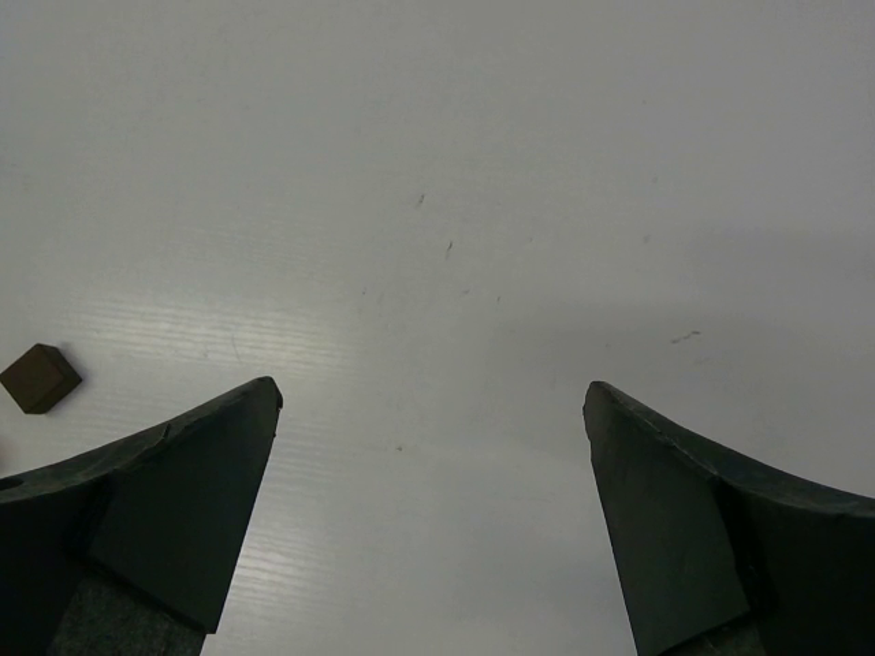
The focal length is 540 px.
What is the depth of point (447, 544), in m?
0.30
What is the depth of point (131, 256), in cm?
33.0
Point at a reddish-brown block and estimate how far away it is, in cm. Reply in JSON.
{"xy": [41, 376], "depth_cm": 30.2}
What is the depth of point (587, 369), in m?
0.31
